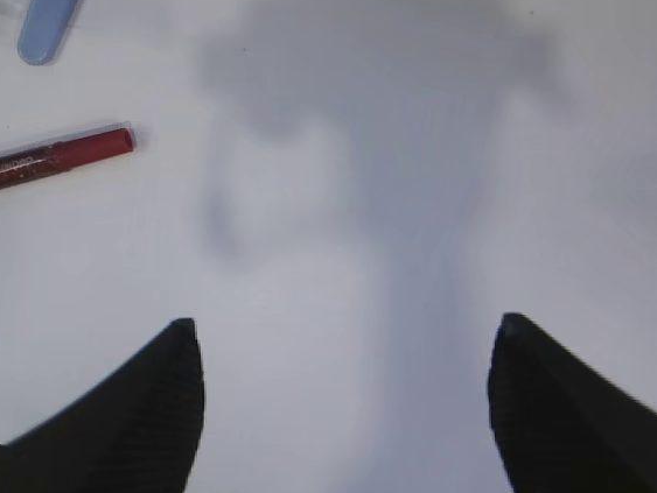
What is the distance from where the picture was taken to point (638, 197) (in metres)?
0.284

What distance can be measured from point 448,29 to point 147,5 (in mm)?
140

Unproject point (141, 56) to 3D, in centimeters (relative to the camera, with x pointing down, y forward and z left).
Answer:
(-8.8, 26.6, 8.7)

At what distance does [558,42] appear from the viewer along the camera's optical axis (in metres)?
0.268

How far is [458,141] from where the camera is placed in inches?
10.90

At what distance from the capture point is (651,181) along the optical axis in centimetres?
28.3

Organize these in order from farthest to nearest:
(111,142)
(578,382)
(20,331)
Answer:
(20,331)
(111,142)
(578,382)

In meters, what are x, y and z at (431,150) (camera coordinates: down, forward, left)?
(-0.047, 0.278, -0.050)

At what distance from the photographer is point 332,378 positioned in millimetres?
301

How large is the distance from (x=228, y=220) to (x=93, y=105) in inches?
3.21

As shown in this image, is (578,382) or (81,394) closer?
(578,382)

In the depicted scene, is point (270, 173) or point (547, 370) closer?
point (547, 370)

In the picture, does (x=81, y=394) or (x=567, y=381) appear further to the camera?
(x=81, y=394)

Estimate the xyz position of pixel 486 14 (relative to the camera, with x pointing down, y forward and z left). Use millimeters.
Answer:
(-110, 265, -75)

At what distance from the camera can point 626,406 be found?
8.3 cm

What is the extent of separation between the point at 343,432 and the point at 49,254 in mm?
172

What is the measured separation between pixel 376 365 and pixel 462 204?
0.308ft

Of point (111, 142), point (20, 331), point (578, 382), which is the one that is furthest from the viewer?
point (20, 331)

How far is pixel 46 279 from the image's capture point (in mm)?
286

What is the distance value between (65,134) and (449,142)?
7.19 inches

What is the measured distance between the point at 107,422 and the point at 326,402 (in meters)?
0.231

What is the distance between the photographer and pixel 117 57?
0.872 feet

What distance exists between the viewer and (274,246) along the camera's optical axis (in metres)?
0.286
